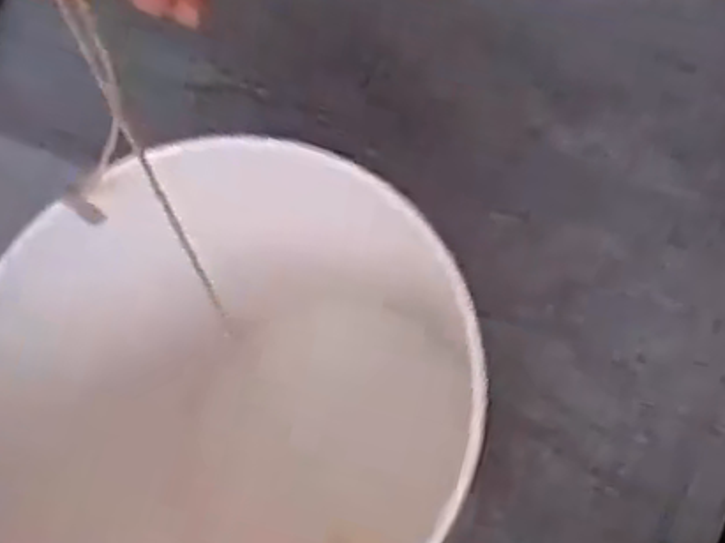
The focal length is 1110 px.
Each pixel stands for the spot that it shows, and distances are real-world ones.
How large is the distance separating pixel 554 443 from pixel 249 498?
12.9cm

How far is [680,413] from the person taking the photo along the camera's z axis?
18.00 inches

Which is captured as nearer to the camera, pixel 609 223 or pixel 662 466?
pixel 662 466

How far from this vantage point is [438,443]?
1.412 feet

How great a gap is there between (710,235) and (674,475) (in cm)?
10.7

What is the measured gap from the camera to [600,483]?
0.447m

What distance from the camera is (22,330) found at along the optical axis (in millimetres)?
378

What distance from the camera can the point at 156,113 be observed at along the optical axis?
1.688 ft

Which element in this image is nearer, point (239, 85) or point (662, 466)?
point (662, 466)

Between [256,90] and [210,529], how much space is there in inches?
8.08

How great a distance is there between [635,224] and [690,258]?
2.9 cm

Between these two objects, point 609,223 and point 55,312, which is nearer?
point 55,312

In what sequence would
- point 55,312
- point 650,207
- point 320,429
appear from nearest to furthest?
point 55,312 < point 320,429 < point 650,207

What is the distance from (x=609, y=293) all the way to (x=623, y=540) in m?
0.110

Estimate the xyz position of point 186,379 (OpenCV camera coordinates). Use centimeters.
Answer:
(-6.6, 4.1, 42.1)

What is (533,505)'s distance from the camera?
0.445 meters

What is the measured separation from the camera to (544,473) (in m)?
0.452

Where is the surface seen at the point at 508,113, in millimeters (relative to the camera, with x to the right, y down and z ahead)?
(68, -72, 515)

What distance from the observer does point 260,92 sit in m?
0.522

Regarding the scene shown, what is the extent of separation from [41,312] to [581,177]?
0.246 meters

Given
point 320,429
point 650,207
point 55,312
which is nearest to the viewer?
point 55,312

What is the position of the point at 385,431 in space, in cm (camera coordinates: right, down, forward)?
(0.9, 6.3, 43.2)

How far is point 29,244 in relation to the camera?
36.3 cm
